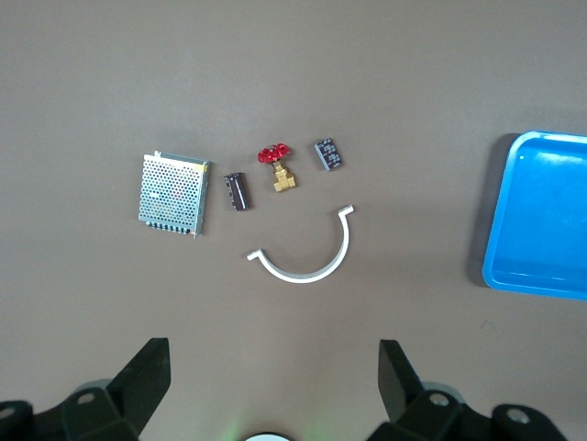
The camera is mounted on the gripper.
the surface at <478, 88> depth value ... 56.7cm
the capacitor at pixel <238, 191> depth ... 59.1cm
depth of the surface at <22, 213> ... 63.6cm
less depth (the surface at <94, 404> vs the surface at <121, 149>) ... the surface at <94, 404>
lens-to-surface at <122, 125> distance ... 60.0cm
